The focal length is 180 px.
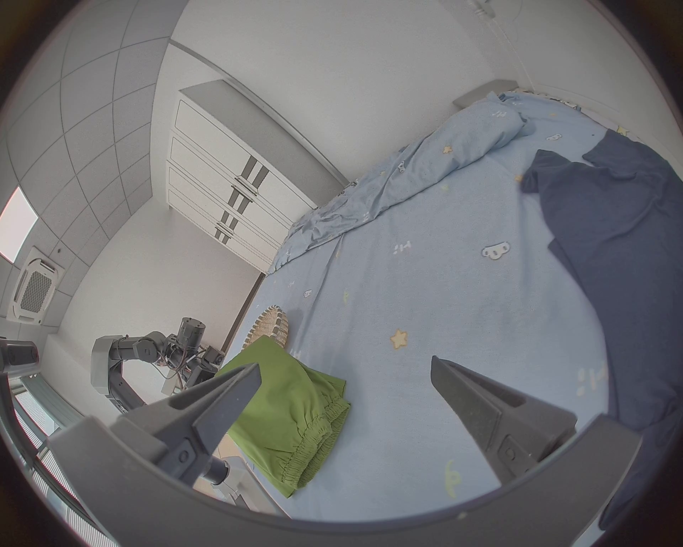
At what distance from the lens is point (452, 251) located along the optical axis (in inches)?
13.34

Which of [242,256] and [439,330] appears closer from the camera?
[439,330]

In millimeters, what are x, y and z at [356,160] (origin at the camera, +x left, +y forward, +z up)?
(-142, 1494, 1021)

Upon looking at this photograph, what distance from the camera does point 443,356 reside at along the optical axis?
24.3 cm

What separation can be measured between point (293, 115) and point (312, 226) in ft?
3.776

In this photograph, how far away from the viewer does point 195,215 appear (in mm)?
1873

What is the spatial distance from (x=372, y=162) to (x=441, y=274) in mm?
1503

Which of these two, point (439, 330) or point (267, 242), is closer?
point (439, 330)

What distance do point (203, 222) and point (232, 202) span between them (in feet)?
2.535

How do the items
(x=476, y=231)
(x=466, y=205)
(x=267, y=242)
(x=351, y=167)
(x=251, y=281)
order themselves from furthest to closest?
(x=251, y=281)
(x=267, y=242)
(x=351, y=167)
(x=466, y=205)
(x=476, y=231)

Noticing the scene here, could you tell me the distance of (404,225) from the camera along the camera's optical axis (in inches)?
19.95

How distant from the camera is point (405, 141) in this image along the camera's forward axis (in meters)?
1.228

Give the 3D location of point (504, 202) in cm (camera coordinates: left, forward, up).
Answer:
(-34.3, 29.0, 14.9)

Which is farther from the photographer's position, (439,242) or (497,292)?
(439,242)

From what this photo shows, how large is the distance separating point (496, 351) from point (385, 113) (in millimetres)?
1612

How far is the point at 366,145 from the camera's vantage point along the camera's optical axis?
1355 mm

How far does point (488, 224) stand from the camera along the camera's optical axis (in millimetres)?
302

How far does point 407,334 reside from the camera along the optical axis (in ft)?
1.028

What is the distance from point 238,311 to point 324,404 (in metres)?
3.714

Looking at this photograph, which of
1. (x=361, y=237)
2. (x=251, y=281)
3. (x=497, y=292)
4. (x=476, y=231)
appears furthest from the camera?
(x=251, y=281)

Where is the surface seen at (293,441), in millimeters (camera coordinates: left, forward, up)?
(81, 246, -287)

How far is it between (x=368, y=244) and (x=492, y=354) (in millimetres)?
464

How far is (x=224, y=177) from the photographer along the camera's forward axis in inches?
53.13
